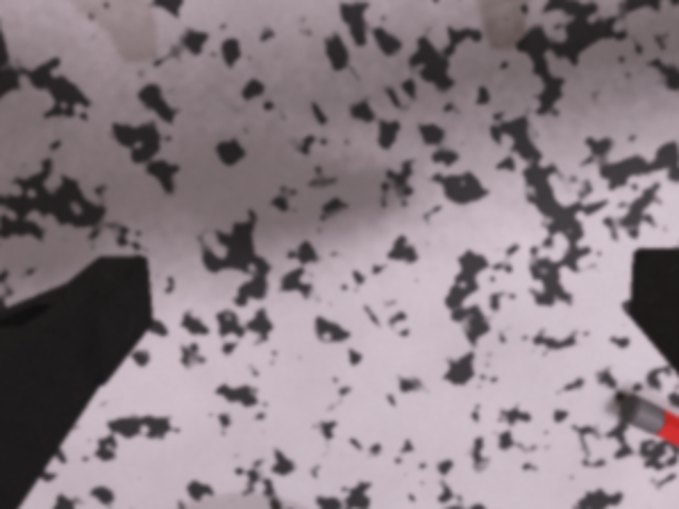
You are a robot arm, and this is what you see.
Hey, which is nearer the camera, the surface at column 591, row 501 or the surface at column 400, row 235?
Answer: surface at column 400, row 235
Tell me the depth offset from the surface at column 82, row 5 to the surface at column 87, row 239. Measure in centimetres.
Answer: 2.8
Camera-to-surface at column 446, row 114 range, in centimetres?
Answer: 18.7
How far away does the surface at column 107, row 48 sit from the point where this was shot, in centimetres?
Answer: 18.4
